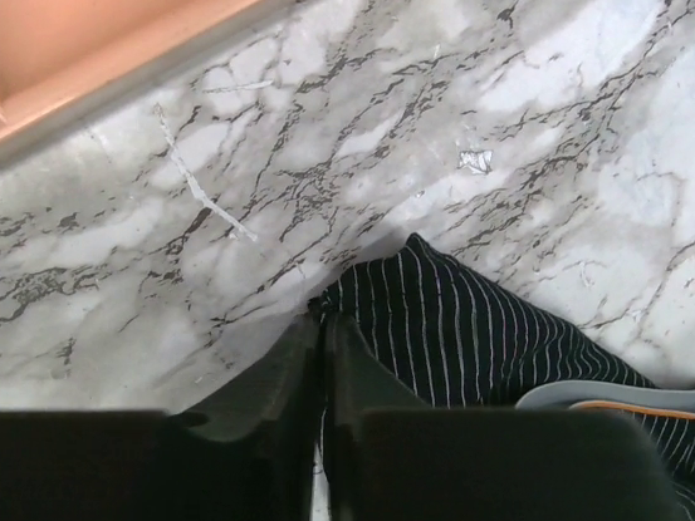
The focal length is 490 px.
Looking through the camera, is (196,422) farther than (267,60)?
No

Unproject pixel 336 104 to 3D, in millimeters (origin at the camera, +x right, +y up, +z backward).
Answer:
(-3, 43, -137)

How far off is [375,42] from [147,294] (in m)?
0.094

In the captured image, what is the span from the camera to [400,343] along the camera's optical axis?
15.3 centimetres

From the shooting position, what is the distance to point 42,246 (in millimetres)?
124

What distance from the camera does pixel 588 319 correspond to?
189 mm

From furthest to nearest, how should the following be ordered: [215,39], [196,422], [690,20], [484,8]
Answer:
[690,20] > [484,8] > [215,39] > [196,422]

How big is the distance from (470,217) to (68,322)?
0.401 ft

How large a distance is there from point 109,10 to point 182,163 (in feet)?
0.138

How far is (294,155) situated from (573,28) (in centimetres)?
9.7

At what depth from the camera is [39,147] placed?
118mm

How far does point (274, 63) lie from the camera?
12.9 centimetres

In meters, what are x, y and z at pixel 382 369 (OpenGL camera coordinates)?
(0.007, -0.022, -0.098)

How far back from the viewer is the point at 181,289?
0.138 m

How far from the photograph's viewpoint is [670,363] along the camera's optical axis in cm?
21.1

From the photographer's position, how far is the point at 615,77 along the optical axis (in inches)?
6.38

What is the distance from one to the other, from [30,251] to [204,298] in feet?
0.147

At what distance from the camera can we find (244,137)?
0.132 metres

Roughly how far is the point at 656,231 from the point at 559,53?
8.2cm

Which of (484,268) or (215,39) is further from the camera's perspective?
(484,268)

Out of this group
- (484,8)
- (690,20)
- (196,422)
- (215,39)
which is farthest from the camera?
(690,20)

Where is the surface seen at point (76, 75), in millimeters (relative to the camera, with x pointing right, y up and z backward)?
(-45, 31, -82)

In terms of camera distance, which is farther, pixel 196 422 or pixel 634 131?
pixel 634 131
